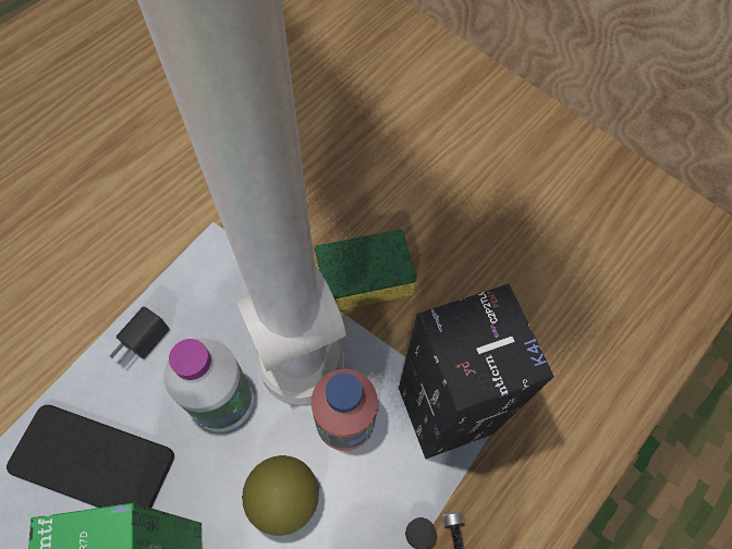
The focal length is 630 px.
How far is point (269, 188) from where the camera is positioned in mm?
302

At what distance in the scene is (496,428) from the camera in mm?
577

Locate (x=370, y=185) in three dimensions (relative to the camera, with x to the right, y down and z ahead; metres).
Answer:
(0.006, -0.103, 0.730)

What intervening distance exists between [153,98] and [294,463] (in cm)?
48.8

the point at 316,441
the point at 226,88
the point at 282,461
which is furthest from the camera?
the point at 316,441

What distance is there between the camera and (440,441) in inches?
20.52

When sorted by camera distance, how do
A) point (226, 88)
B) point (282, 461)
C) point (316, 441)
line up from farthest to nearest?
point (316, 441), point (282, 461), point (226, 88)

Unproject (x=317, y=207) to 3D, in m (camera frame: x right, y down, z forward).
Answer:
(-0.055, -0.076, 0.716)

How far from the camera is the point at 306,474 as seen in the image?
0.542 metres

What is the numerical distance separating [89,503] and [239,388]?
17.8 cm

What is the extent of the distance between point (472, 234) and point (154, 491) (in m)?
0.416

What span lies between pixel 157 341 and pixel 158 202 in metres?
0.171

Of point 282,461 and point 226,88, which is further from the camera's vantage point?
point 282,461

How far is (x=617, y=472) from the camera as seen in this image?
598 millimetres

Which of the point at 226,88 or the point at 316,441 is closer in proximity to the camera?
the point at 226,88

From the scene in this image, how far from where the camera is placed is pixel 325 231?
27.68 inches

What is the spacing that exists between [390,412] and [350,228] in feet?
0.693

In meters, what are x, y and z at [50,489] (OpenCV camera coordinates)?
(-0.287, 0.196, 0.577)

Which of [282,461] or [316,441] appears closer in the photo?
[282,461]

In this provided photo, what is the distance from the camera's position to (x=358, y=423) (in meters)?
0.526

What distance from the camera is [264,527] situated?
0.527m

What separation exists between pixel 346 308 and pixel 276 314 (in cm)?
22.1

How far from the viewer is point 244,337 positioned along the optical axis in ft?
2.129
